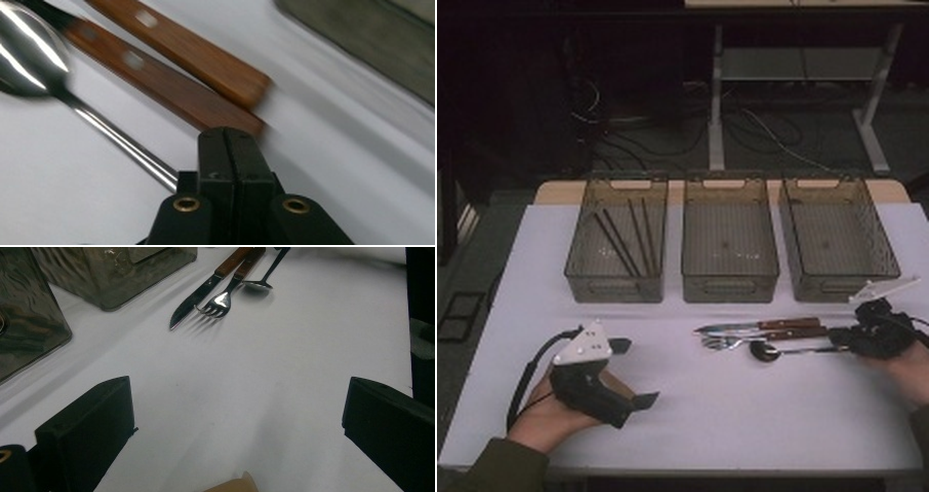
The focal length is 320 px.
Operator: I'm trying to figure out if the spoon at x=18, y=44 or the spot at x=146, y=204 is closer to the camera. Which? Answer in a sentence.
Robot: For the spoon at x=18, y=44 versus the spot at x=146, y=204, closer to the camera is the spot at x=146, y=204.
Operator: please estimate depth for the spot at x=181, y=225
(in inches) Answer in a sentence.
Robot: The z-distance from the camera to the spot at x=181, y=225 is 2.4 inches.
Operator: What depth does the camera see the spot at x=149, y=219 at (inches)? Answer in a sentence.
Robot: Seen from the camera, the spot at x=149, y=219 lies at a depth of 4.5 inches.
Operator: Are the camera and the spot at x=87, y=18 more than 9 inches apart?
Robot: No
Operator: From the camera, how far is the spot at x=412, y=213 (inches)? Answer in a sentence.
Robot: The depth at the spot at x=412, y=213 is 4.6 inches.
